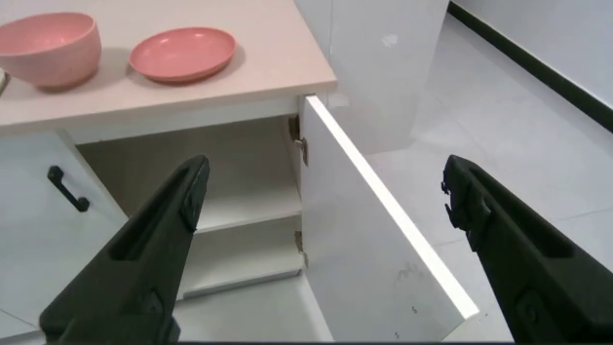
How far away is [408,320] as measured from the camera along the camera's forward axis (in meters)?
0.353

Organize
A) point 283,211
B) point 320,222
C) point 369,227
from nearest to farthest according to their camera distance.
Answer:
point 369,227
point 320,222
point 283,211

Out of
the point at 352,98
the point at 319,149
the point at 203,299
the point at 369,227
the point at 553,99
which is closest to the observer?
the point at 369,227

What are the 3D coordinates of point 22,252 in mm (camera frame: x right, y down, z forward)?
(-556, 157, 614)

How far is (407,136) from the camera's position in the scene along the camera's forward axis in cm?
148.1

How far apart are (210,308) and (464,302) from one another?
0.893 metres

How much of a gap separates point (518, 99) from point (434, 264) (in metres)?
1.817

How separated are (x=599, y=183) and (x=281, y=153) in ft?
4.628

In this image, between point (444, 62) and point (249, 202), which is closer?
point (249, 202)

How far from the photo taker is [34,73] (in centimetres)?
41.8

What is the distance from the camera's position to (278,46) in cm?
55.3

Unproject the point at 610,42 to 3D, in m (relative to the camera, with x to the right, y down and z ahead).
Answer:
(1.375, -0.590, 1.426)

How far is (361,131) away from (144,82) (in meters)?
1.033

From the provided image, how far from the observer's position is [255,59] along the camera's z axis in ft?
1.697

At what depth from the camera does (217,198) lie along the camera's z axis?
773 mm

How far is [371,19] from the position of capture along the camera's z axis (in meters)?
1.040

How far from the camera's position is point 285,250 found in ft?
3.185

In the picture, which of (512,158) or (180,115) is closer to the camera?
(180,115)

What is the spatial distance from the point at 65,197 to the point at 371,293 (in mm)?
509

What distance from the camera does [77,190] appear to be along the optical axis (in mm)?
526

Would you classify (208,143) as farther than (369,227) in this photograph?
Yes

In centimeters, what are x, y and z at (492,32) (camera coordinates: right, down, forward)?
(119.9, -90.4, 203.3)

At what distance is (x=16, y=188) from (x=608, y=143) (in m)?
2.143
